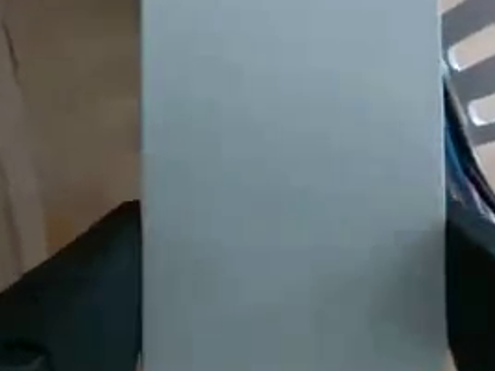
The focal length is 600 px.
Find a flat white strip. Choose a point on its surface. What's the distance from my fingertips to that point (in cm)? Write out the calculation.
Where the fingertips would meet: at (306, 236), depth: about 10.9 cm
Flat white strip: at (289, 119), depth: about 8.6 cm
Ahead = object depth - fingertip depth = 8.6 - 10.9 = -2.3 cm
Right of the fingertips: about -0.5 cm
Down from the fingertips: about -2.1 cm
Distance = sqrt(ahead^2 + right^2 + down^2) = sqrt((-2.3)^2 + (-0.5)^2 + (-2.1)^2) = 3.2 cm
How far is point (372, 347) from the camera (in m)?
0.087
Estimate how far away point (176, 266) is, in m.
0.086
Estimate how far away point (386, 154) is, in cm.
8.7
